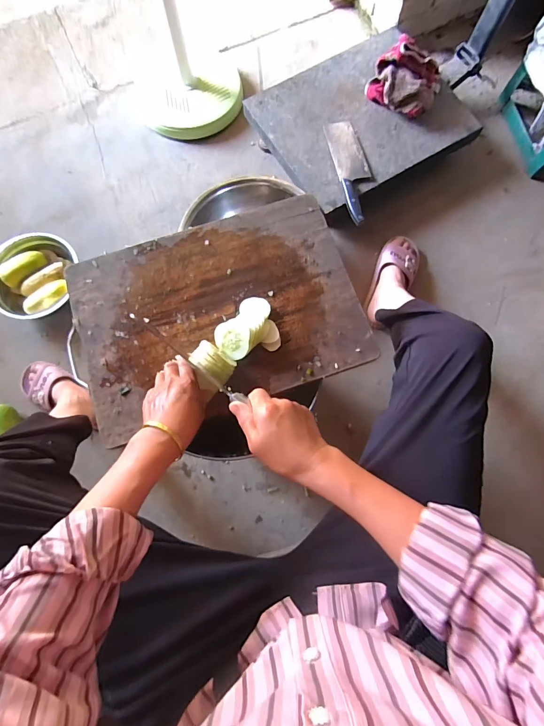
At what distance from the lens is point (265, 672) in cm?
26.8

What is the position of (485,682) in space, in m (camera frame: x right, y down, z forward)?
(0.162, 0.241, 0.266)

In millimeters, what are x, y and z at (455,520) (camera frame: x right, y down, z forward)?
(164, 141, 313)

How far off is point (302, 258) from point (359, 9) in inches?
42.51

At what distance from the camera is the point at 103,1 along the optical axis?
114.7 centimetres

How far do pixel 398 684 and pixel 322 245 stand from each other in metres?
0.551

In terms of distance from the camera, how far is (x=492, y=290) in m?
0.954

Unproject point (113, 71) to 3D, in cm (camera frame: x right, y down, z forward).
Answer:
(-50.0, -92.0, 110.7)

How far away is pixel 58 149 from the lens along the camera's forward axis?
1.034 metres

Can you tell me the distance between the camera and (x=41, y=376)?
2.723ft

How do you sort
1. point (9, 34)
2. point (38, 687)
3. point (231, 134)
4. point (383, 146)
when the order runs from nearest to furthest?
point (38, 687) < point (383, 146) < point (231, 134) < point (9, 34)

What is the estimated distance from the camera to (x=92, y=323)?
0.567 m

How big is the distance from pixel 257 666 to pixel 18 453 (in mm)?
379

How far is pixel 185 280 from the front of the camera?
58.3cm

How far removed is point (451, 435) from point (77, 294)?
0.594 m

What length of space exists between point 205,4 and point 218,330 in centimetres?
122.8

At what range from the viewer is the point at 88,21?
3.744 feet

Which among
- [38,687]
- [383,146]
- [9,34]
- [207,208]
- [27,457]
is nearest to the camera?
[38,687]

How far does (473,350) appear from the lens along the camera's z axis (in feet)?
1.453

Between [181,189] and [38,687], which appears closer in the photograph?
[38,687]

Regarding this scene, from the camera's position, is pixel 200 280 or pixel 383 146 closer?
pixel 200 280

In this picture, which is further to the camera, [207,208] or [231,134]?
[231,134]

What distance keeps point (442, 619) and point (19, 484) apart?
45.2cm
